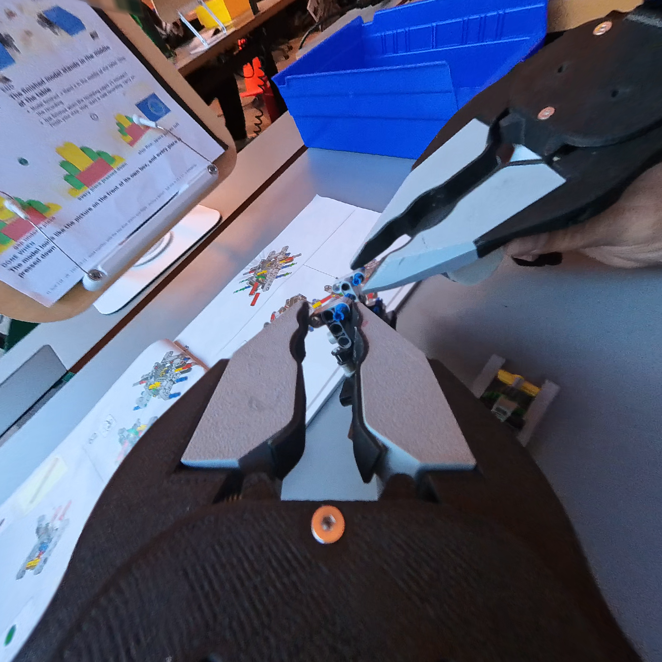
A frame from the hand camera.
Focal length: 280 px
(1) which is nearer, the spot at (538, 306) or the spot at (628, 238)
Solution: The spot at (628, 238).
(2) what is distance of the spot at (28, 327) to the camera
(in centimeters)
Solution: Approximately 129.4 centimeters.
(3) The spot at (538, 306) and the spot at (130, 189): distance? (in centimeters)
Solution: Approximately 43.0 centimeters.
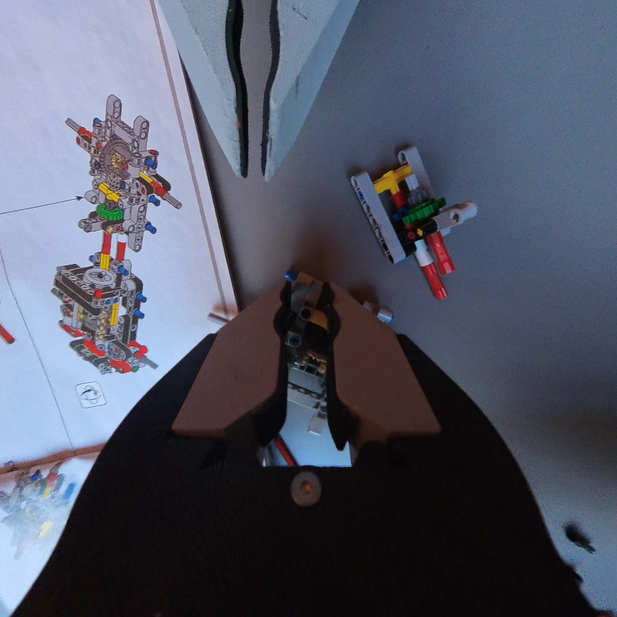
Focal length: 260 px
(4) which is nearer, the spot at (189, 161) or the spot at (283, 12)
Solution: The spot at (283, 12).
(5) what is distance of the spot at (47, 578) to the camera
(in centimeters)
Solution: Approximately 4.3 centimeters.
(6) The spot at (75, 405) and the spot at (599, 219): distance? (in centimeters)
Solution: Approximately 35.1 centimeters.
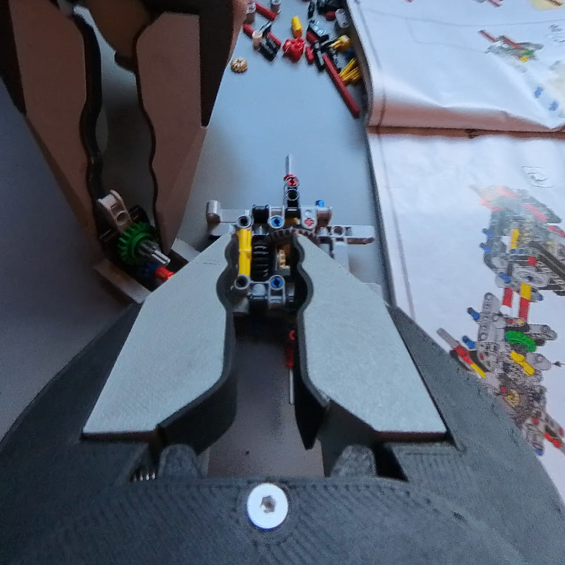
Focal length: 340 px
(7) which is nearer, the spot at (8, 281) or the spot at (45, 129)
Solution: The spot at (45, 129).
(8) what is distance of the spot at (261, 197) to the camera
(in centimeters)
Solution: Approximately 20.5 centimeters.
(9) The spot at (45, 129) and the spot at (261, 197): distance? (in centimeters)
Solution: Approximately 11.1 centimeters.
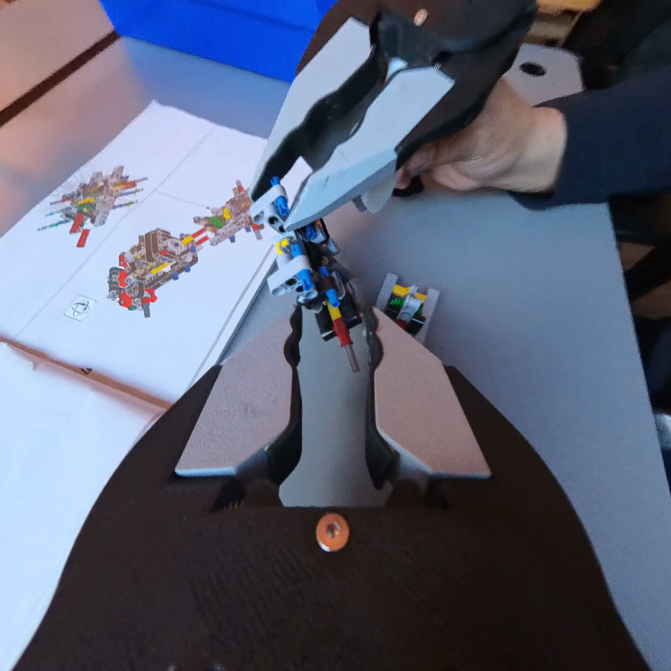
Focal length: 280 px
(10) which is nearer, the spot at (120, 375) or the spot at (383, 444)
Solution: The spot at (383, 444).
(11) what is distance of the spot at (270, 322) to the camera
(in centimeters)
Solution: Approximately 20.0 centimeters.
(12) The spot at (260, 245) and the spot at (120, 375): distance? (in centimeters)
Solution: Approximately 12.9 centimeters.
